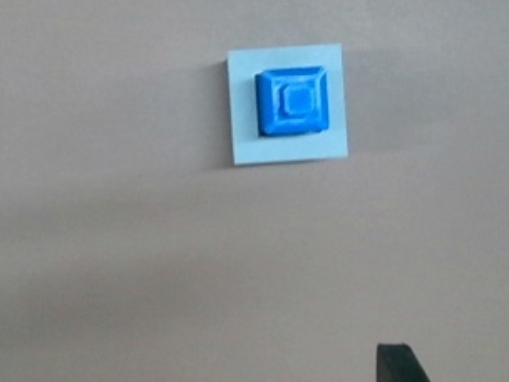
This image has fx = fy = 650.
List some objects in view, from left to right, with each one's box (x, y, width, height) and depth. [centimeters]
light blue square block: [228, 44, 120, 122], 51.4 cm
blue square block: [256, 65, 74, 71], 48.6 cm

